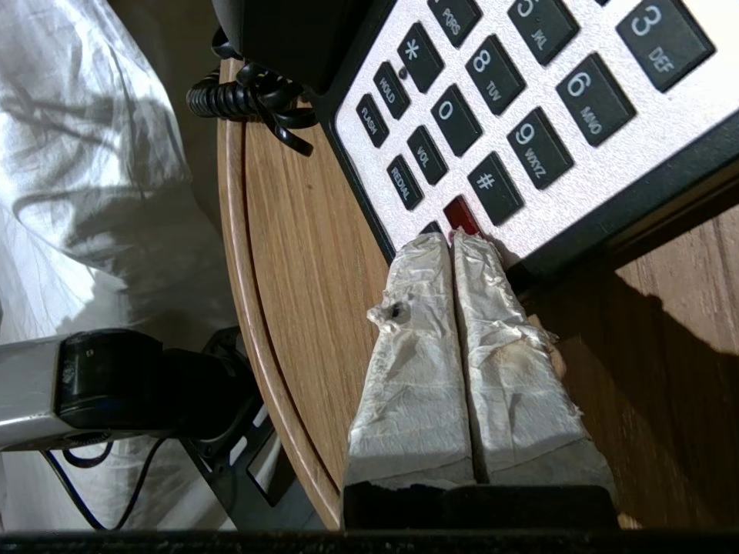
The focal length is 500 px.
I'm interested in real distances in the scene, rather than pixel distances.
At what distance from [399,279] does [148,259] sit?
453 millimetres

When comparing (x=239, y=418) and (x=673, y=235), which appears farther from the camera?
(x=239, y=418)

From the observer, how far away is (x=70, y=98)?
392mm

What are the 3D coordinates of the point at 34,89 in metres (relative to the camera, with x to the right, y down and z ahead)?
(-0.247, -0.139, 0.381)

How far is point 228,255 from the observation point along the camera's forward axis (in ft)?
0.934

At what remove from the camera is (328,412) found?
24.6 centimetres

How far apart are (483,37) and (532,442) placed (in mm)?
86

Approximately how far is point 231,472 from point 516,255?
473 mm

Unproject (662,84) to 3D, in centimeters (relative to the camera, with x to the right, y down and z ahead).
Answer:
(5.0, -3.3, 8.0)

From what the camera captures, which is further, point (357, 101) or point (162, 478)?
point (162, 478)

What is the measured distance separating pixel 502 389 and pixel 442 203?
63mm

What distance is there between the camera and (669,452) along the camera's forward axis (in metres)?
0.128

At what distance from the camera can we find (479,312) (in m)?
0.093

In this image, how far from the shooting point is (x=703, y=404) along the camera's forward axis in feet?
0.394

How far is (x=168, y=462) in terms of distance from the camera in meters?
0.604

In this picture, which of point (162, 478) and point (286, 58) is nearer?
point (286, 58)

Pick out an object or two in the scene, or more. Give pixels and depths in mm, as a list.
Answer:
- red key (459,213): 124 mm

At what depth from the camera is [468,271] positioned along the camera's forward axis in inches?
4.06
